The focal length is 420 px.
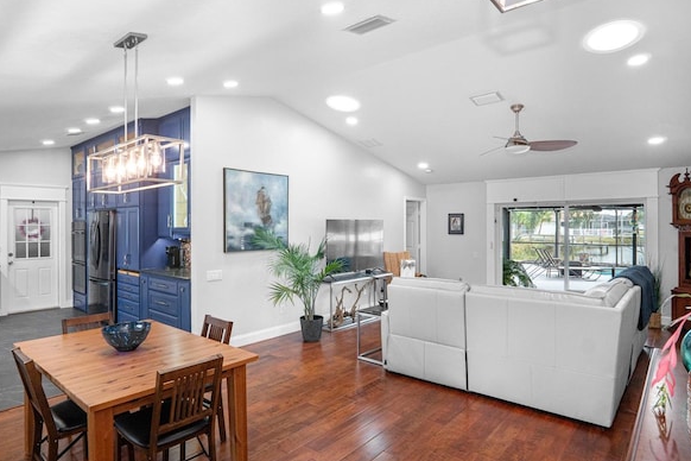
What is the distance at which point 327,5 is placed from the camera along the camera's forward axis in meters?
2.82

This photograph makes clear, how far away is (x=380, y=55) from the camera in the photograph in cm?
404

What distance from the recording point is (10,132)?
5105mm

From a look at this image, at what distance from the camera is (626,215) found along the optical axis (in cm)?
682

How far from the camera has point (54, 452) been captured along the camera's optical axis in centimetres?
213

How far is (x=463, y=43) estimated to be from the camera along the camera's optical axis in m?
3.87

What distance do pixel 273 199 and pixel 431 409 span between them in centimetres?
322

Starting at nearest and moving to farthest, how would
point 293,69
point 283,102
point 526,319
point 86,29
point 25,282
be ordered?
point 86,29
point 526,319
point 293,69
point 283,102
point 25,282

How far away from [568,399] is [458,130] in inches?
145

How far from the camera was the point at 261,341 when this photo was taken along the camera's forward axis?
5317mm

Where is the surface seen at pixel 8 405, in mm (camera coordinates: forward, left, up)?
(3412, 2775, -1443)

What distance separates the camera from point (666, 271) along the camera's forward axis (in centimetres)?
629

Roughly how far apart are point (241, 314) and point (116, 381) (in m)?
3.03

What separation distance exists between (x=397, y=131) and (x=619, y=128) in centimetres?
274

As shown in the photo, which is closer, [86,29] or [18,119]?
[86,29]

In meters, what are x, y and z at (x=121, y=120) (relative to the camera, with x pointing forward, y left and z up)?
(5.31, 2.87, 1.41)

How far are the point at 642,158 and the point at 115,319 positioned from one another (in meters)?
7.74

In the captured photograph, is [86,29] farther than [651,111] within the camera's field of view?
No

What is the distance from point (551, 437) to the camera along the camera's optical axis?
3008 mm

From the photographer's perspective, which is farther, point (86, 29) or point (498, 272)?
point (498, 272)

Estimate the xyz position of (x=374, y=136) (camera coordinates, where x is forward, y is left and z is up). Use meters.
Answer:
(6.40, -0.44, 1.44)

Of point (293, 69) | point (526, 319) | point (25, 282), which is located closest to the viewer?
point (526, 319)

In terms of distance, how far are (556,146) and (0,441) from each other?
552cm
